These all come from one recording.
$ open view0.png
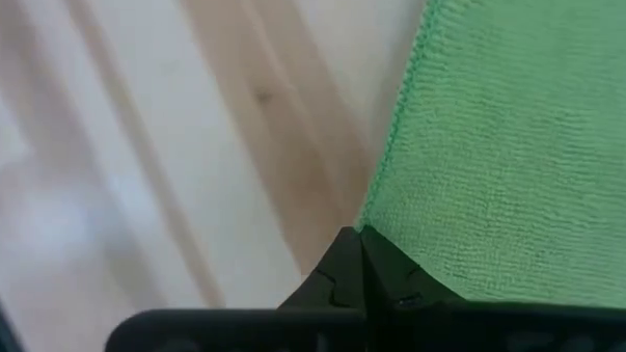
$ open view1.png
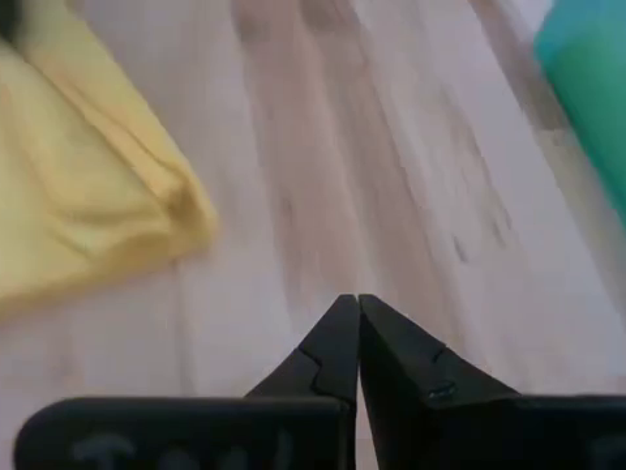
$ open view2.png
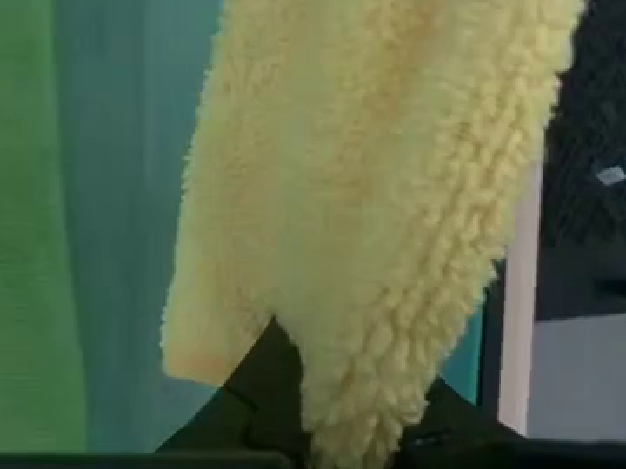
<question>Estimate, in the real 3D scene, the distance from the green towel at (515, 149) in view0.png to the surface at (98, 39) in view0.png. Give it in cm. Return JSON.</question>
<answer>{"result_cm": 16.1}</answer>
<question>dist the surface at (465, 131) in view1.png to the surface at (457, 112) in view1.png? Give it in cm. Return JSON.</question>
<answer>{"result_cm": 1.4}</answer>
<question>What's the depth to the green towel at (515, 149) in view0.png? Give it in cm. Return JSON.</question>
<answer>{"result_cm": 11.1}</answer>
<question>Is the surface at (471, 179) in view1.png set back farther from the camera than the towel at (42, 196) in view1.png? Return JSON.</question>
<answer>{"result": true}</answer>
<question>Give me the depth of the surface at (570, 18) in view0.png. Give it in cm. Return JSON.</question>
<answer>{"result_cm": 10.3}</answer>
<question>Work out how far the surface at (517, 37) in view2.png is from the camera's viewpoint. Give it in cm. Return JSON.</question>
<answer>{"result_cm": 7.7}</answer>
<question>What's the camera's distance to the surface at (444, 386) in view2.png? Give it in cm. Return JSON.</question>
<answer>{"result_cm": 7.8}</answer>
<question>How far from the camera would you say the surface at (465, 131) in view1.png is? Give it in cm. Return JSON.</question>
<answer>{"result_cm": 25.6}</answer>
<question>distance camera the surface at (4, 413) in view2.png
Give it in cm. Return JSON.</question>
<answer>{"result_cm": 14.0}</answer>
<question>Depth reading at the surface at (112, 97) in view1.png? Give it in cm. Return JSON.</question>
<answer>{"result_cm": 20.0}</answer>
